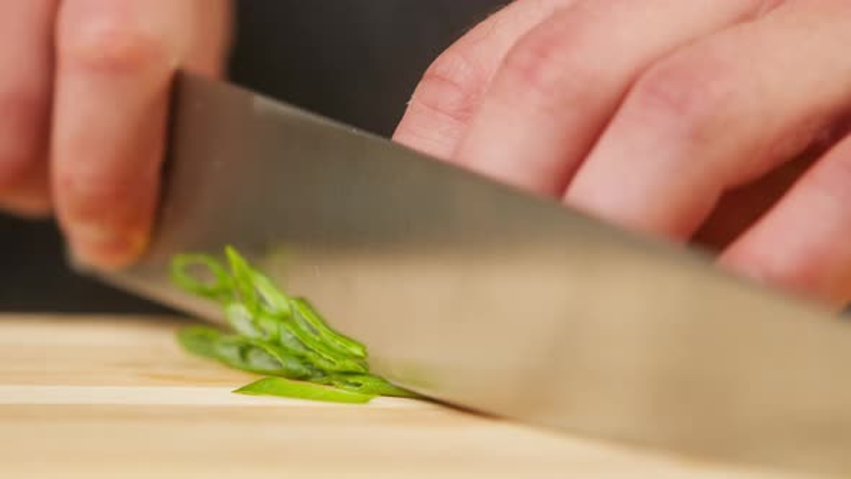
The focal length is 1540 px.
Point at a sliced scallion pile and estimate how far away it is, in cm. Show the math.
Pixel: (273, 336)
Opposite edges: (172, 270), (414, 394)
Apparent span = √((414 − 172)² + (394 − 270)²) = 272 px
Real span ≈ 4.5 cm
Distance from the camera = focal length × real span ÷ apparent span = 1540 × 4.5 ÷ 272 = 25.5 cm
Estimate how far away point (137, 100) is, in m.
0.284
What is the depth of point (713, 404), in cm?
21.2
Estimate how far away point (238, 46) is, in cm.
35.6
